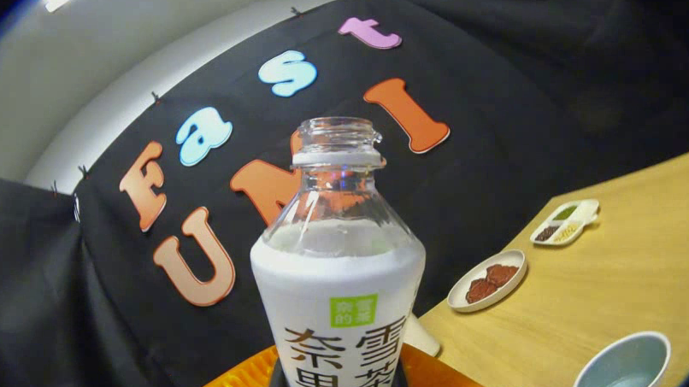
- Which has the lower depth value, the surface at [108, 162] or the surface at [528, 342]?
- the surface at [528, 342]
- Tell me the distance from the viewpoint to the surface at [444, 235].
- approximately 691 millimetres
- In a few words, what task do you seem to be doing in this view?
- Holding or moving an open bottle
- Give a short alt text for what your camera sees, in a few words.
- Open bottle before a letter-decorated black backdrop
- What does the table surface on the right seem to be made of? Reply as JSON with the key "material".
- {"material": "wood or wood-look laminate"}
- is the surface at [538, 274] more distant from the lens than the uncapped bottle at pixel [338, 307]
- yes
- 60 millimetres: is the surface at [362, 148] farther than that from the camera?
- yes
